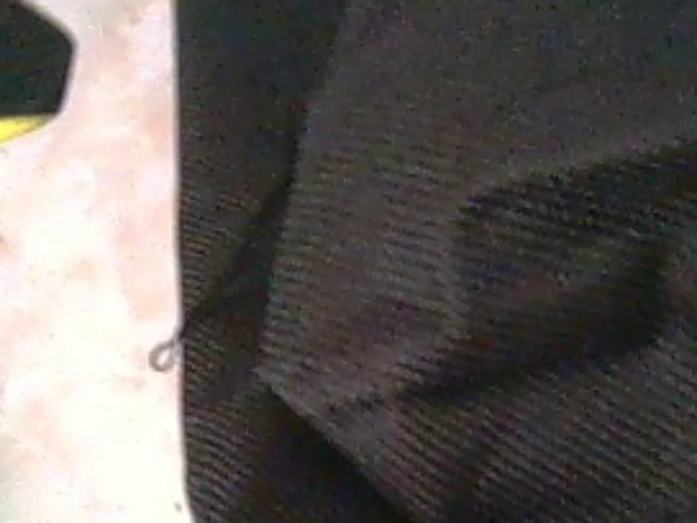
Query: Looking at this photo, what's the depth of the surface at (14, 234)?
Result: 14.4 inches
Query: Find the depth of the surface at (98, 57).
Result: 15.7 inches
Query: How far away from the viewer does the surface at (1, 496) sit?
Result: 11.8 inches
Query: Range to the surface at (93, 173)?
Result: 14.3 inches
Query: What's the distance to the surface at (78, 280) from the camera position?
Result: 13.2 inches
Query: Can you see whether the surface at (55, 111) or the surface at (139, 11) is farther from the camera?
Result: the surface at (139, 11)
